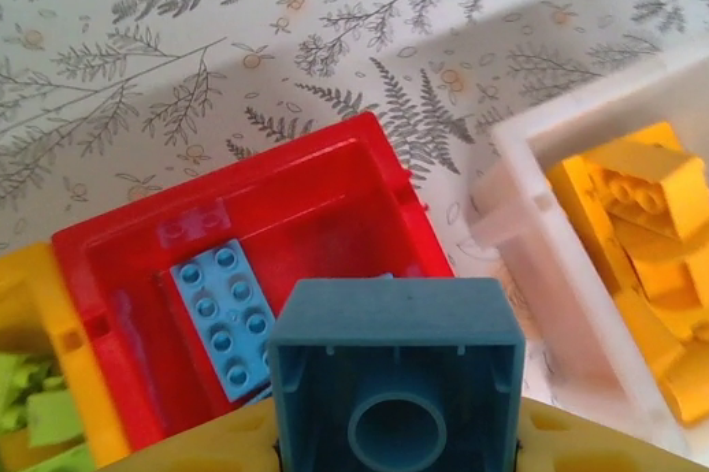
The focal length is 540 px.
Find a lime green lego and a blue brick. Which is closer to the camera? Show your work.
Lime green lego: at (55, 420), depth: about 20.4 cm
Blue brick: at (219, 287), depth: about 23.1 cm
Comparison: 20.4 < 23.1
Closer to the camera: lime green lego
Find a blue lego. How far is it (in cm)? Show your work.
Location: (396, 372)
Edges: (278, 417), (516, 417)
Apparent size = 516 - 278 = 238 px
Actual size: about 3.0 cm
Depth = focal length * actual size / apparent size = 540 * 3.0 / 238 = 6.8 cm
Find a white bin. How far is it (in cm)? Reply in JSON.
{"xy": [697, 86], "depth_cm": 24.1}
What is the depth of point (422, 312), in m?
0.069
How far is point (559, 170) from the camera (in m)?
0.255
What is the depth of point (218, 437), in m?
0.075
